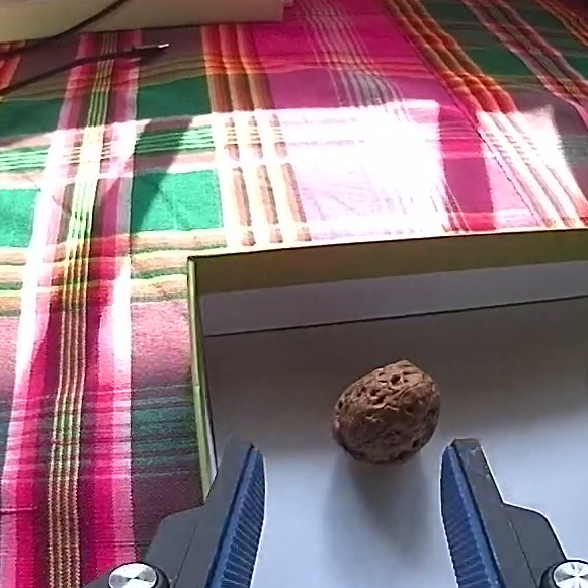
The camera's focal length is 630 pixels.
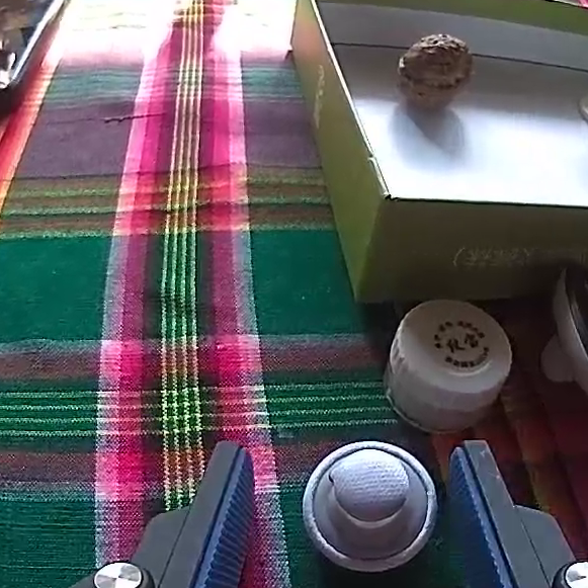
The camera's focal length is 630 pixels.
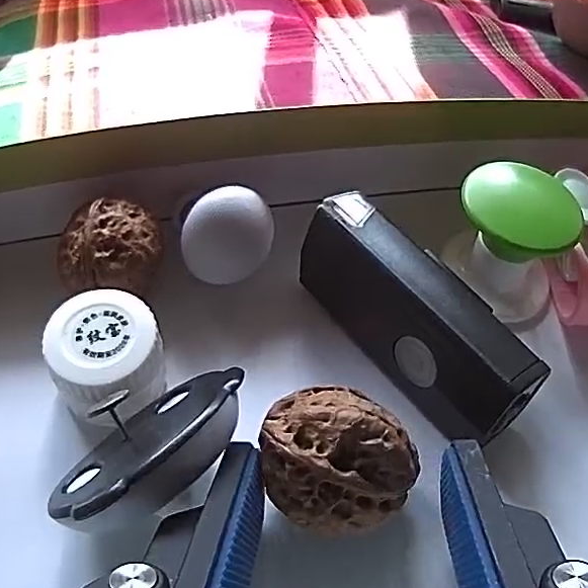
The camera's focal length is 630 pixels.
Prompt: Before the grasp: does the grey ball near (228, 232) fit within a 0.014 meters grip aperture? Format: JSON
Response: {"estimate": false}

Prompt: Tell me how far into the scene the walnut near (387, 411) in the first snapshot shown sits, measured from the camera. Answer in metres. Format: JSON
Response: {"estimate_m": 0.152}

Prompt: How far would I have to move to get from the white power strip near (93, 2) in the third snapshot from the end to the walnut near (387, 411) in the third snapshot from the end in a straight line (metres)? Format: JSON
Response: {"estimate_m": 0.315}

